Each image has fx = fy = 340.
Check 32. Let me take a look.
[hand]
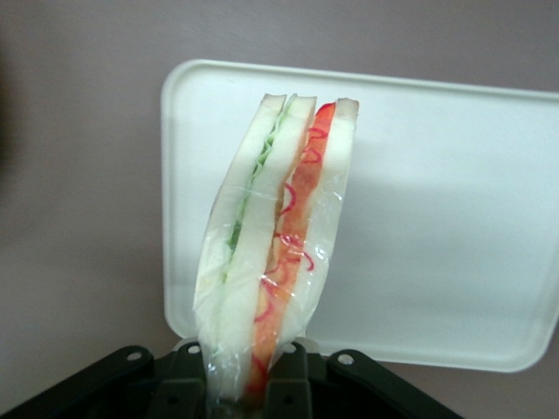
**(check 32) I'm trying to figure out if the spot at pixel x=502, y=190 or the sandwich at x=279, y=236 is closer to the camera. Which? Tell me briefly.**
It looks like the sandwich at x=279, y=236 is nearer.

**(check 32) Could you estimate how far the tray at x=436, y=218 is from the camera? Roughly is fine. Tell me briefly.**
Roughly 0.30 metres.

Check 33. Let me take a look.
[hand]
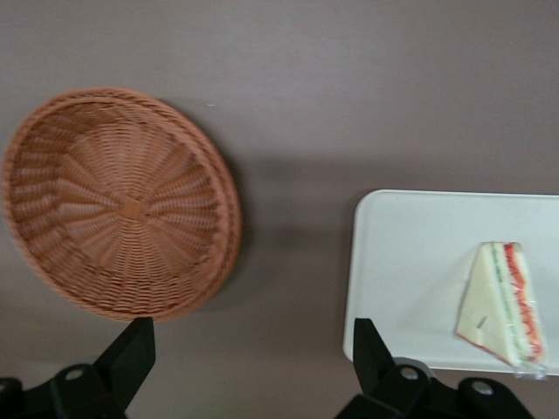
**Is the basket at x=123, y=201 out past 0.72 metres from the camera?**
Nope.

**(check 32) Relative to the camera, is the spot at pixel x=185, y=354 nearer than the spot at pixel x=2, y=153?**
Yep.

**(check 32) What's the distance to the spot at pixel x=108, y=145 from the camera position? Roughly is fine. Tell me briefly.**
Looks like 0.30 metres.

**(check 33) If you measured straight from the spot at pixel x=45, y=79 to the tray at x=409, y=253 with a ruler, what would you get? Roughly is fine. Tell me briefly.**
Roughly 0.51 metres in a straight line.

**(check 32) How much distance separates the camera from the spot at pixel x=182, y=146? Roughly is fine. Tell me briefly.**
The camera is 0.29 metres from the spot at pixel x=182, y=146.

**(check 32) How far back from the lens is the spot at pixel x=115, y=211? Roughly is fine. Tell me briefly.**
0.32 metres or so.

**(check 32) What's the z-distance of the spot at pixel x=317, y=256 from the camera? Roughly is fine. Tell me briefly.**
Estimated at 0.12 metres.

